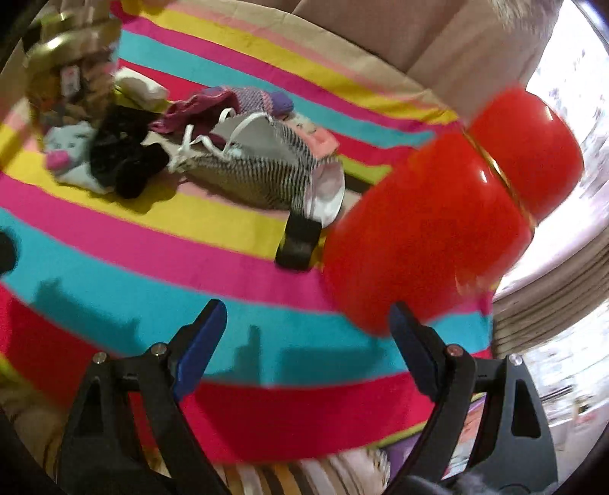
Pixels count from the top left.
(1) Which one's further back, point (279, 316) or point (258, 76)?
Solution: Point (258, 76).
(2) Which one's further back, point (110, 285) or point (327, 320)?
Solution: Point (327, 320).
(3) depth of point (263, 352)
Solution: About 164 mm.
